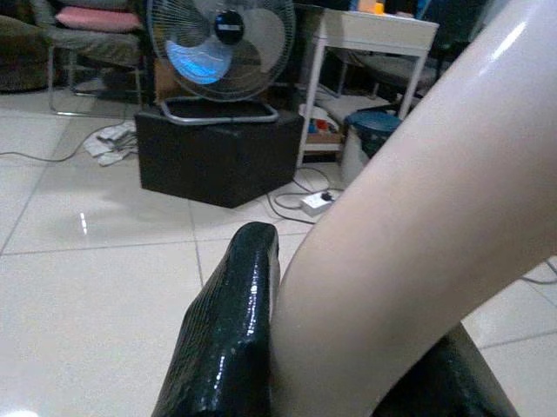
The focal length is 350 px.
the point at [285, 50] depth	108.4 centimetres
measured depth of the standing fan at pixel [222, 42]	98.4 centimetres
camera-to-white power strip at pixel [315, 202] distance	124.8 centimetres
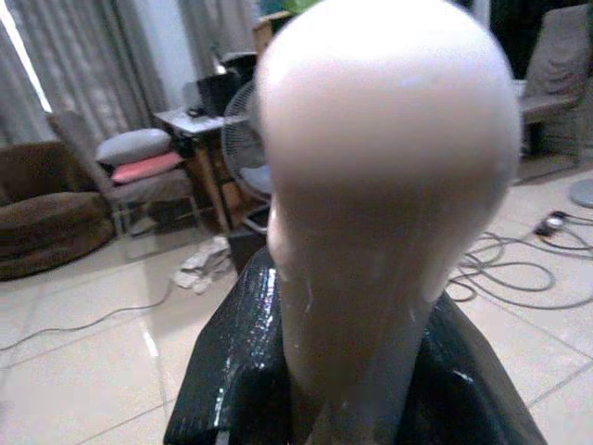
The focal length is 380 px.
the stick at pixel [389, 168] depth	5.1 centimetres
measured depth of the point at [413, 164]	5.1 centimetres
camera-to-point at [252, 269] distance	7.1 centimetres
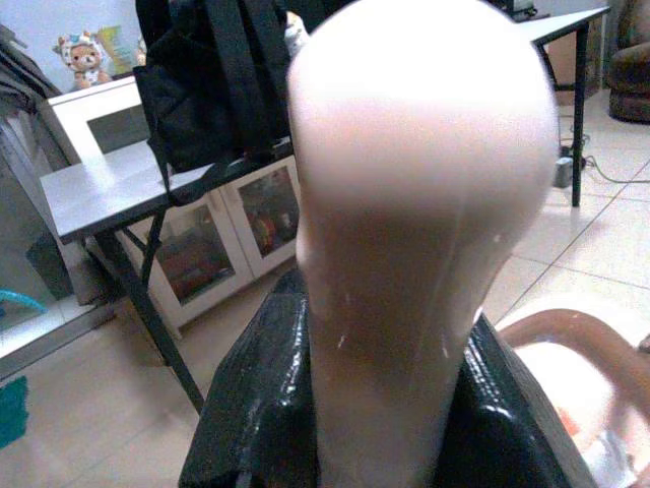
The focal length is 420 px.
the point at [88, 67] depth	135.5 centimetres
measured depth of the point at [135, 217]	64.1 centimetres
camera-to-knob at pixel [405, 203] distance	5.2 centimetres
